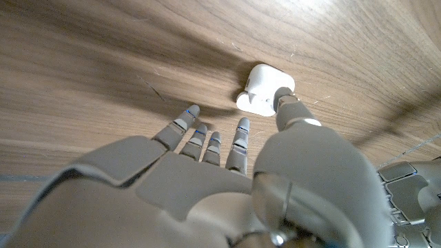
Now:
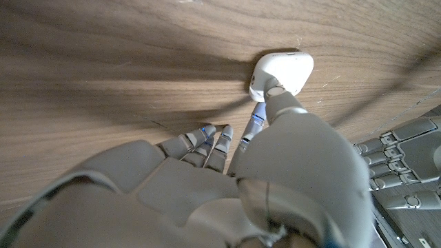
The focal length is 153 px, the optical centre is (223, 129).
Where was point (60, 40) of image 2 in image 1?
out of view
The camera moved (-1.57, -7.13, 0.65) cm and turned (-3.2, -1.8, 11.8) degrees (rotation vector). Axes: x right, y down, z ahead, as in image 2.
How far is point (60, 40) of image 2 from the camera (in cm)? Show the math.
Match in image 1: out of view, so can't triangulate
Estimated depth ~ 6.9 cm
